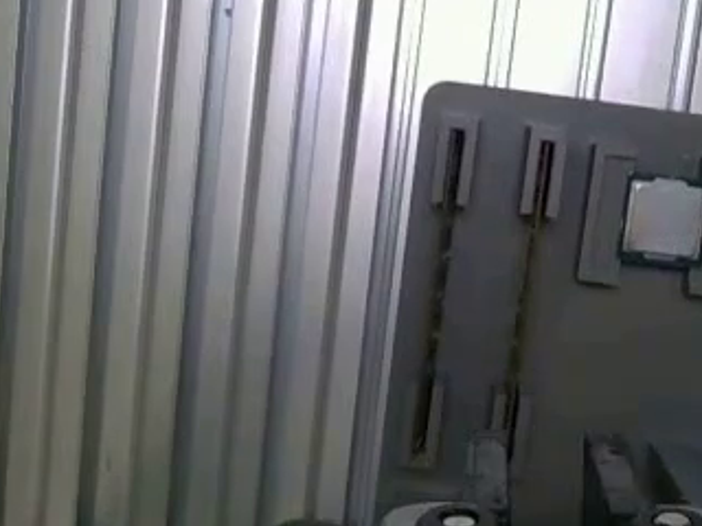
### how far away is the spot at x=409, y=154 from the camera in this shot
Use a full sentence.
The range from the camera to the spot at x=409, y=154 is 36.8 centimetres.

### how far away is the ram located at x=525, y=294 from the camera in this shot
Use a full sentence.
The range from the camera to the ram located at x=525, y=294 is 35.8 centimetres.

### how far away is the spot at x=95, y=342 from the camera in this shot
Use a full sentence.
The range from the camera to the spot at x=95, y=342 is 39.7 centimetres.

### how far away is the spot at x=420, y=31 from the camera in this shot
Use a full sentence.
The range from the camera to the spot at x=420, y=31 is 35.9 centimetres.

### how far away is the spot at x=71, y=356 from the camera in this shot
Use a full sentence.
The range from the camera to the spot at x=71, y=356 is 39.9 centimetres.

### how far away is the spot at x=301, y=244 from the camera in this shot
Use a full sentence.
The range from the camera to the spot at x=301, y=244 is 38.1 centimetres.

